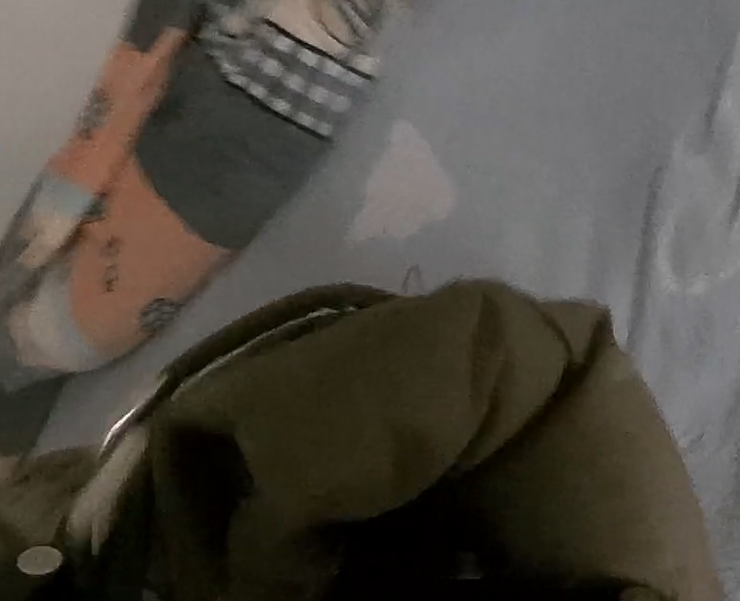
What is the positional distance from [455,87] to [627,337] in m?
0.220

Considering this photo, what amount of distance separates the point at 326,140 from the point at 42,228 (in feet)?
1.098

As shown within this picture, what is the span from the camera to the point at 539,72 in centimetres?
32.7

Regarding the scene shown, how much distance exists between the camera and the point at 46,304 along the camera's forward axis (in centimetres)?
52.6

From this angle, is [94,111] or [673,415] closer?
[673,415]

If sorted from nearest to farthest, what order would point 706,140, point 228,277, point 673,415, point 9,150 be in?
point 673,415, point 706,140, point 228,277, point 9,150

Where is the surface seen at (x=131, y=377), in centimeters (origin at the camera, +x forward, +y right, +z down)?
(53.0, -22.9, 7.6)

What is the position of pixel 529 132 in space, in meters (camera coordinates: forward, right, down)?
(0.319, 0.094, -0.094)

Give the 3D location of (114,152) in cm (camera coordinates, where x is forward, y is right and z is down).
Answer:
(51.5, -24.4, -14.6)

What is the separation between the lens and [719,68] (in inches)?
9.18

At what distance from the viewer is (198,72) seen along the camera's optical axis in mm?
459

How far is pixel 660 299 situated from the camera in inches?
8.75

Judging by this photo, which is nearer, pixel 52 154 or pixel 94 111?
pixel 94 111

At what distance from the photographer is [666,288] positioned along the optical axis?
0.222 metres

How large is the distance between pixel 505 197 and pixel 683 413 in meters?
0.159

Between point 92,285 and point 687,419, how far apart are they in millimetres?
494

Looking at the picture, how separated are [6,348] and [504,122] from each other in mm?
542

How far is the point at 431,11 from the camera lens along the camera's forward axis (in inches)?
16.52

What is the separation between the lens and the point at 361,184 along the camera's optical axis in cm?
40.7

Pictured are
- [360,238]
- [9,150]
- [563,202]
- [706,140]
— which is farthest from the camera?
[9,150]

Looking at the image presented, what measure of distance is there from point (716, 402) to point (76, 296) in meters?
0.526

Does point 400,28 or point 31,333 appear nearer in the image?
point 400,28

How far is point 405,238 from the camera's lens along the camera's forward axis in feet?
1.182
